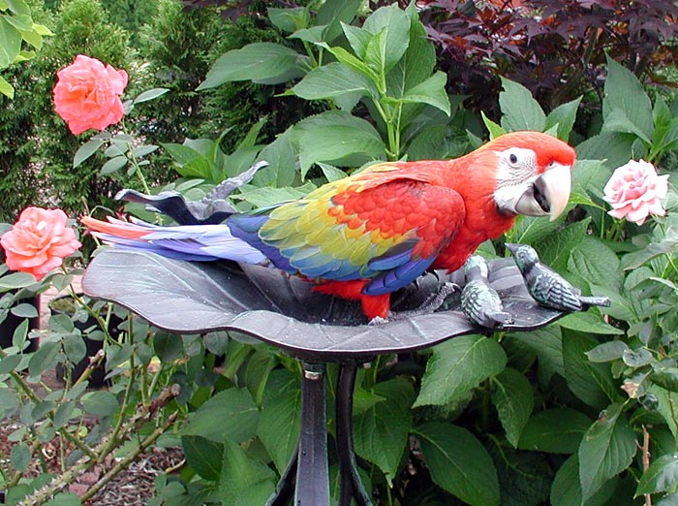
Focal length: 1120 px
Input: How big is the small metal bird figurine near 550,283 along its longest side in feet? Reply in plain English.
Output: Probably 0.4 feet.
